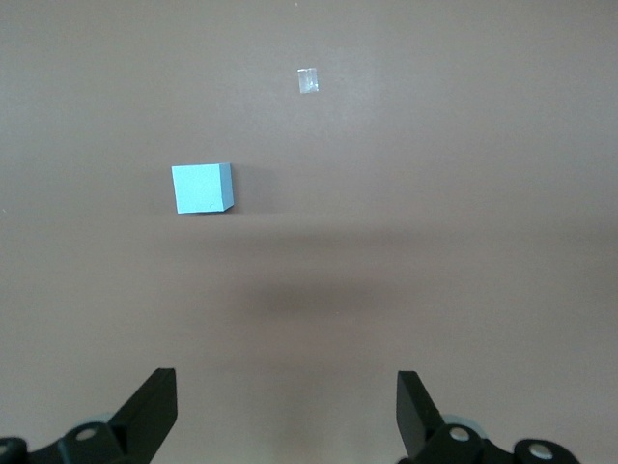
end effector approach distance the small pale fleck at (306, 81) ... 34.7 centimetres
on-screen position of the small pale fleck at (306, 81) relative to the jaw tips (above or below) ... above
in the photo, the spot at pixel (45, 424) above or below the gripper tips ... below
